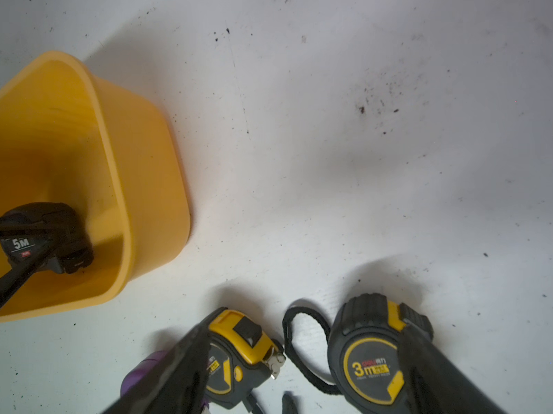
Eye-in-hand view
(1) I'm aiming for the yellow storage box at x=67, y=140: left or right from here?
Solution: Left
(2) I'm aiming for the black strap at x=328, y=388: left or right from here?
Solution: Right
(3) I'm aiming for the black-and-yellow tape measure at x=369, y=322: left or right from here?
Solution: Right
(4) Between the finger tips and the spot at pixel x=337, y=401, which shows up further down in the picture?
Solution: The spot at pixel x=337, y=401
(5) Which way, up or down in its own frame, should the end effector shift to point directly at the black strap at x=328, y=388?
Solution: Down
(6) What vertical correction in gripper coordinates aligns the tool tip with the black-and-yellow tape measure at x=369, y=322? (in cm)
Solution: 2.6 cm down
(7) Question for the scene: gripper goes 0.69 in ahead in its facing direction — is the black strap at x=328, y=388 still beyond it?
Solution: Yes
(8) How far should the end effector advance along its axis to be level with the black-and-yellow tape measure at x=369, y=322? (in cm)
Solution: Approx. 2.8 cm
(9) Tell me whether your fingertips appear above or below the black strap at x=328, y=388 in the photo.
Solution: Above
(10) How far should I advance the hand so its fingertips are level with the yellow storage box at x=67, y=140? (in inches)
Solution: Approx. 7.2 in
